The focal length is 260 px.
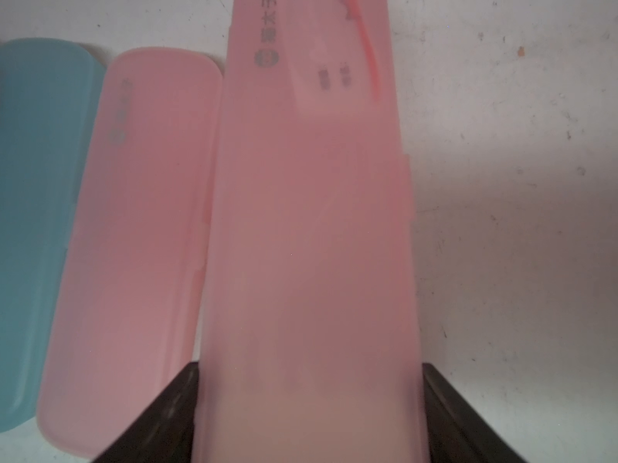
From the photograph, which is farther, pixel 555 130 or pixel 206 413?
pixel 555 130

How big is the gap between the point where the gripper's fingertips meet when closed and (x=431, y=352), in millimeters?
82

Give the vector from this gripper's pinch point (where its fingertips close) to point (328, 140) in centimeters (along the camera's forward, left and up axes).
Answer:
(1.1, -0.5, 8.5)

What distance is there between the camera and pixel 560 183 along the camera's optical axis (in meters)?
0.148

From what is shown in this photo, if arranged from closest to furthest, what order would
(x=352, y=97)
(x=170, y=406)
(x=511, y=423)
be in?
(x=170, y=406), (x=352, y=97), (x=511, y=423)

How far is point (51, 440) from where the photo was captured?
0.148m

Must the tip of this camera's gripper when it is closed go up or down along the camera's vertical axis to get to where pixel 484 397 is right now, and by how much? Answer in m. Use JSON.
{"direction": "down", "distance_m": 0.034}

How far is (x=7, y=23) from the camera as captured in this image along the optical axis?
187 mm

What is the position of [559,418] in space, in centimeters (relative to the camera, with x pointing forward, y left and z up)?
(13.5, -13.4, -9.3)

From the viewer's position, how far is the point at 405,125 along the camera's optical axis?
0.520 feet

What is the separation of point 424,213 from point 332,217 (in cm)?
8.0

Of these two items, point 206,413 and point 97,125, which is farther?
point 97,125

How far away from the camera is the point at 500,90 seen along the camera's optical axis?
157 mm

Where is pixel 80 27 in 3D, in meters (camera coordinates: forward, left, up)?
(0.182, 0.158, 0.132)

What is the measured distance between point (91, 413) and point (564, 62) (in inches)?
13.32

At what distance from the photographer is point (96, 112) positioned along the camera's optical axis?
0.167 metres

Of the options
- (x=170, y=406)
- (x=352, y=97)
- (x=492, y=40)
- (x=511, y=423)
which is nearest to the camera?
(x=170, y=406)

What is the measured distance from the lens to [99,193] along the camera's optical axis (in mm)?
158

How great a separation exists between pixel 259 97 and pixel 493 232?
14.4 cm

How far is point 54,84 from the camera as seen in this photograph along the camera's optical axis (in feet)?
0.536

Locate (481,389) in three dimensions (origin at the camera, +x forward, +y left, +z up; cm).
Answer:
(13.9, -9.5, -8.1)

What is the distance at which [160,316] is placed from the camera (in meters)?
0.147

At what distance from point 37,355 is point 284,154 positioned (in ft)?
0.587

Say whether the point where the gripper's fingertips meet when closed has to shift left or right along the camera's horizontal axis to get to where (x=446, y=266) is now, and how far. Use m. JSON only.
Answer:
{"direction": "right", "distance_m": 0.077}

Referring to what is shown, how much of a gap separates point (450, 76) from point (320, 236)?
14.0 cm

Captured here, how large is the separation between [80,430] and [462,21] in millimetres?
323

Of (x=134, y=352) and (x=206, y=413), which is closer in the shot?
(x=206, y=413)
